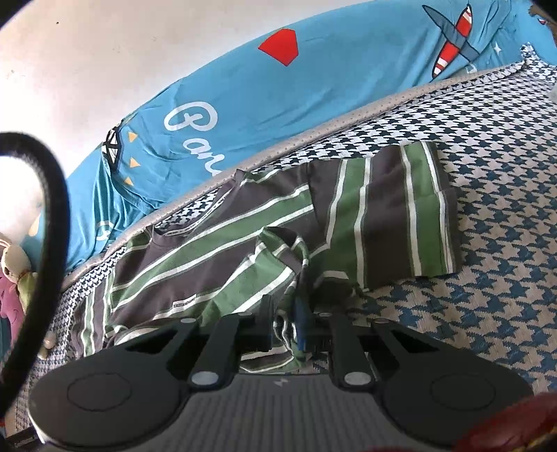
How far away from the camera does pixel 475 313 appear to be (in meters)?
0.144

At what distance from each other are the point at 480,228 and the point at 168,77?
490mm

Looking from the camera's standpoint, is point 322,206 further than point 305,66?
No

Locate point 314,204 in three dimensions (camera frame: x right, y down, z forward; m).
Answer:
(0.035, -0.037, 0.259)

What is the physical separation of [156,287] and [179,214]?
13.4 cm

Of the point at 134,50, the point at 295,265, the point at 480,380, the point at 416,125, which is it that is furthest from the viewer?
the point at 134,50

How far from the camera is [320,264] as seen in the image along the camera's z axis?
21.2 centimetres

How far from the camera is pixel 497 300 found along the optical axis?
13.8 cm

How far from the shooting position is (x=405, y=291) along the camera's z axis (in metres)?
0.176

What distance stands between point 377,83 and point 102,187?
0.493 m

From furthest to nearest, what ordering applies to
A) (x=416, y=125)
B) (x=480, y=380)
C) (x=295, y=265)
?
(x=416, y=125) > (x=295, y=265) > (x=480, y=380)

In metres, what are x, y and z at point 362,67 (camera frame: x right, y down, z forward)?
(0.121, -0.255, 0.305)

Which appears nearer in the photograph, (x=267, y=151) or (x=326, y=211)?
(x=326, y=211)

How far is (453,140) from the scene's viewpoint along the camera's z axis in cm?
23.2

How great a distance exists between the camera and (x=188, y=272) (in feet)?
0.943

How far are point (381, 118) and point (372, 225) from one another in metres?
0.197

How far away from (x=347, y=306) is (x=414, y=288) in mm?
54

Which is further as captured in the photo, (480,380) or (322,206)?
(322,206)

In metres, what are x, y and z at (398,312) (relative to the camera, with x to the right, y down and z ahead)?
(0.087, 0.053, 0.172)

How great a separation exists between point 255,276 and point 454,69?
0.450 meters

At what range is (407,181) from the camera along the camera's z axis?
0.734ft

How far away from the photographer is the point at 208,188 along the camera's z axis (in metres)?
0.378

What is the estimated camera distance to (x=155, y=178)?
38.8 cm
